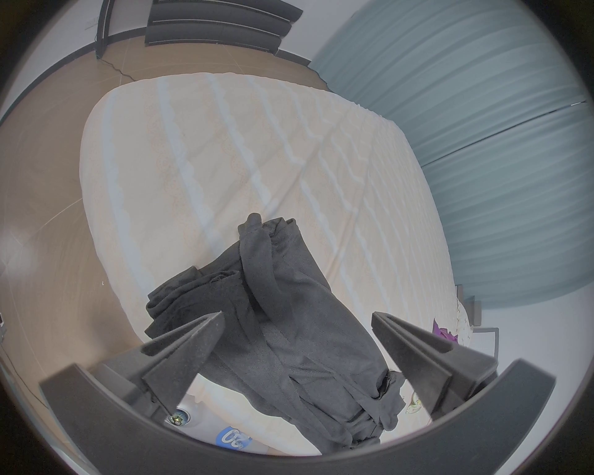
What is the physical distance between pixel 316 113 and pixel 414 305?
55.6 cm

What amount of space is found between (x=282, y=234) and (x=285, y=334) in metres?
0.103

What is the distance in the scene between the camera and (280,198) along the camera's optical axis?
20.0cm

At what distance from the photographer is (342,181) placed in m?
0.281

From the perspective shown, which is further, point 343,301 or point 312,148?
point 312,148

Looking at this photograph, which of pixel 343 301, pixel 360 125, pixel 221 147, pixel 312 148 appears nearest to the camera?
pixel 221 147

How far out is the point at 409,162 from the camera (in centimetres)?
68.7

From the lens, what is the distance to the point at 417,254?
0.445 metres

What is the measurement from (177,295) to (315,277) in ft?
0.478

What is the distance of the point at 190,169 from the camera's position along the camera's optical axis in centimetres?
14.3

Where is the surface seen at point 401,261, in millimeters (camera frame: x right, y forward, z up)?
(267, 359, -61)

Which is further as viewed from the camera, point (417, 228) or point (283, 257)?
point (417, 228)

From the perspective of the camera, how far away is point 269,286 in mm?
139

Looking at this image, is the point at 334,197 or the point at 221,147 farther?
the point at 334,197

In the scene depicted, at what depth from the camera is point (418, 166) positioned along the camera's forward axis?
84.9 cm

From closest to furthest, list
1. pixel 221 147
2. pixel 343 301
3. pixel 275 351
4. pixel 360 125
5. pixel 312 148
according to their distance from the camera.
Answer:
pixel 275 351
pixel 221 147
pixel 343 301
pixel 312 148
pixel 360 125

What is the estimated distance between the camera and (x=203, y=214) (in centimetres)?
14.4

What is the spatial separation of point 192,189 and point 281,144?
0.482 ft

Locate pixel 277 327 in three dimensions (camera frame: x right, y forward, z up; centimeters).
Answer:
(-1.9, 14.6, -8.9)

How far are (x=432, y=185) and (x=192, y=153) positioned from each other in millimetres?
1664

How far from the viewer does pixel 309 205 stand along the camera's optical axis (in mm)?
224

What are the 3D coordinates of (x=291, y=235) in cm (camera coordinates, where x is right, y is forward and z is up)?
(-0.5, 17.0, 0.2)

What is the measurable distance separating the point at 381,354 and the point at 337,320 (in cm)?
15.7
